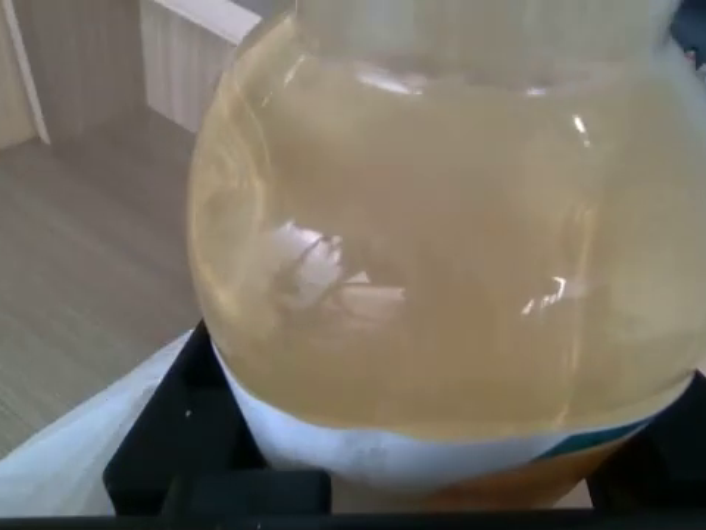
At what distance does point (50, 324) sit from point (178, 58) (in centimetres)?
31.6

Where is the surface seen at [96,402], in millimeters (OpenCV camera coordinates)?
(-173, 93, 328)

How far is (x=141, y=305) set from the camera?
450mm

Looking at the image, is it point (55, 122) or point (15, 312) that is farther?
point (55, 122)

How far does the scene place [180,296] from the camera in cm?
46.5

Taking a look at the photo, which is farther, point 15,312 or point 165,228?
point 165,228

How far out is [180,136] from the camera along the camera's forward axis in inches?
24.60

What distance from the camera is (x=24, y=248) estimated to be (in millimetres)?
465

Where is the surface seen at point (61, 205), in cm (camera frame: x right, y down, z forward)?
(-30.5, -6.3, 50.9)

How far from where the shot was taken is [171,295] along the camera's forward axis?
0.46 metres

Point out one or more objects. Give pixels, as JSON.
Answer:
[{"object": "bag", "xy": [87, 458]}, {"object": "bottle", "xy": [469, 252]}]

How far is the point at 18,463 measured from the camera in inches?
11.42

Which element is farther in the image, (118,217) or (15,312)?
(118,217)

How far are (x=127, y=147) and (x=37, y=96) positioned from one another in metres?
0.10

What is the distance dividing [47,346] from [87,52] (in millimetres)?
345

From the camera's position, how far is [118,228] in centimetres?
50.5

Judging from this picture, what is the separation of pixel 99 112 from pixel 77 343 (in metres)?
0.33

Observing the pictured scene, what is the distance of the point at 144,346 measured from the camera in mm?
422
